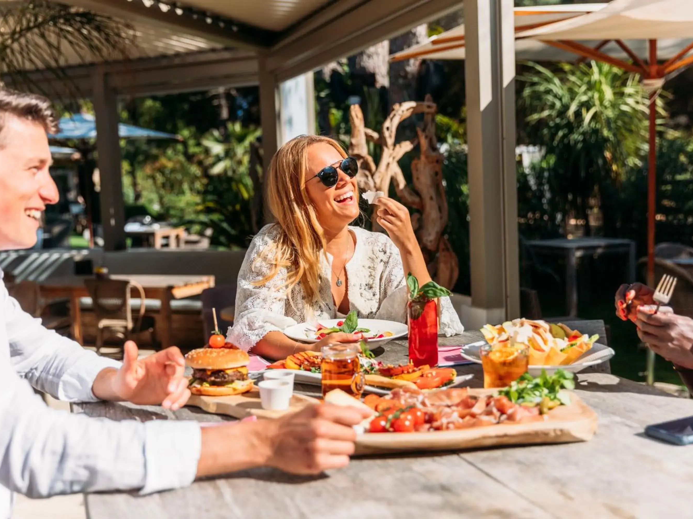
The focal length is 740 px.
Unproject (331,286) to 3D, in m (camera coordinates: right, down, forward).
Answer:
(-0.06, 0.11, 3.02)

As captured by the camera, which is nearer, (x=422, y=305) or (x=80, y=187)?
(x=422, y=305)

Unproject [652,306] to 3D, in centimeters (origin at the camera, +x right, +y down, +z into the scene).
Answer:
(83, 13, 204)

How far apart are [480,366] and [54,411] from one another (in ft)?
4.18

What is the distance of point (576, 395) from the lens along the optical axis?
6.07 ft

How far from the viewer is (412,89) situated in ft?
24.3

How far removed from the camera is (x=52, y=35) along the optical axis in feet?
25.8

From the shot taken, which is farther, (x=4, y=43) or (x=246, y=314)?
(x=4, y=43)

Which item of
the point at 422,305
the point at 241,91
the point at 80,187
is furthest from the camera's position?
the point at 80,187

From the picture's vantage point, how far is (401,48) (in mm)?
8027

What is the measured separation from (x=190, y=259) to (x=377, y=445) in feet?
25.7

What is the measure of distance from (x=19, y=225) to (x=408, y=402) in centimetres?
90

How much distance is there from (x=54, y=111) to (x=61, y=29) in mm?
4249

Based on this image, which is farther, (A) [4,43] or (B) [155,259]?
(B) [155,259]

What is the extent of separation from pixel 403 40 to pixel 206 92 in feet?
34.4

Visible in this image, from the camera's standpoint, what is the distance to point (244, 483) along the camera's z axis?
138cm

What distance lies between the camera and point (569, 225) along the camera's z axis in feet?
30.1

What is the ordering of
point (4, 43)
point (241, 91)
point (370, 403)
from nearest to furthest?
point (370, 403), point (4, 43), point (241, 91)

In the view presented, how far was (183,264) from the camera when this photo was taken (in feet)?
29.8

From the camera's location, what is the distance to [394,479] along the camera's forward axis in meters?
1.39

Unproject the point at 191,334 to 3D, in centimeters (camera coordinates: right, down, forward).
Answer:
(-160, 78, 762)

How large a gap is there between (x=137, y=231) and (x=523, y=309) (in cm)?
1175

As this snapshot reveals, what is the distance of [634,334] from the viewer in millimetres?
7043
